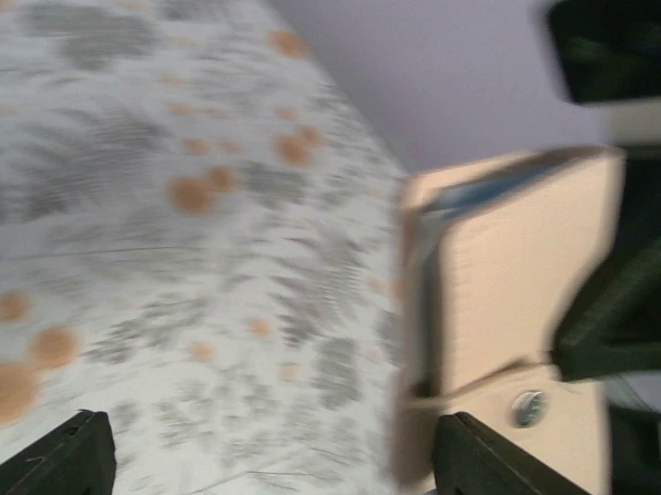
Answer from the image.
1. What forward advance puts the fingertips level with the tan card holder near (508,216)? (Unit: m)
0.019 meters.
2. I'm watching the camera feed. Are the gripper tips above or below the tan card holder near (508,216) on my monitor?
Below.
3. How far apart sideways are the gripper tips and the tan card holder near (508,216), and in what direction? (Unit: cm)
4.6 centimeters right.
